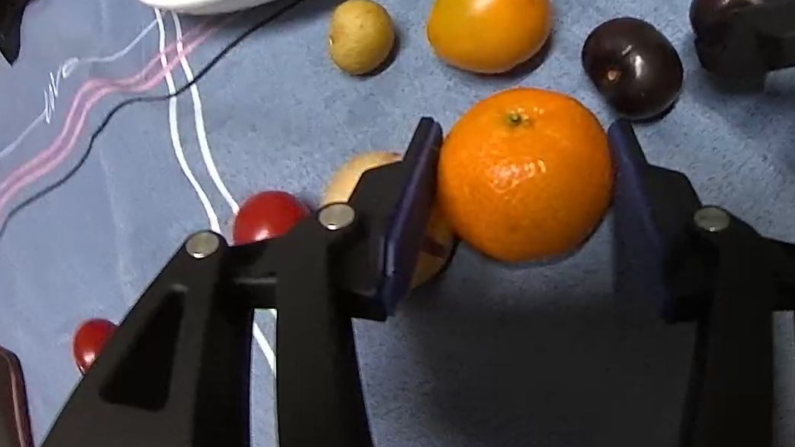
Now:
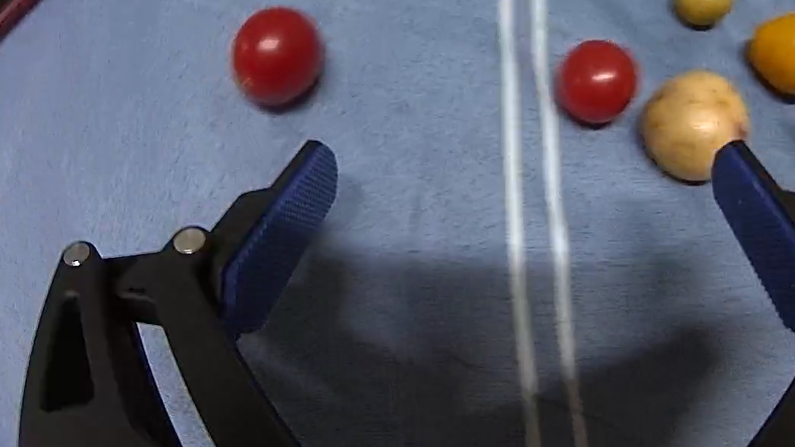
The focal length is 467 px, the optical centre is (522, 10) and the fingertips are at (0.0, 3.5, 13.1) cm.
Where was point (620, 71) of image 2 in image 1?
[271, 220]
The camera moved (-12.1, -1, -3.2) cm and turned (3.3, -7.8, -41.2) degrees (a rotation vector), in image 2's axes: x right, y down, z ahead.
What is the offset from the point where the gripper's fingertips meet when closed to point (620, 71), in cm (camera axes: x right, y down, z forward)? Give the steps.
In image 1: (271, 220)
Lens distortion: too large to triangulate
Depth ≈ 15.4 cm
Right of the camera = (x − centre x) × depth / focal length = (620 − 522) × 15.4 / 467 = 3.2 cm
Down from the camera = (y − centre y) × depth / focal length = (71 − 10) × 15.4 / 467 = 2.0 cm
Offset = (right, down, depth) − fingertips = (3.2, 2.0, 15.4) − (0.0, 3.5, 13.1) = (3.2, -1.5, 2.3) cm
Is that point where the fingertips would close? no
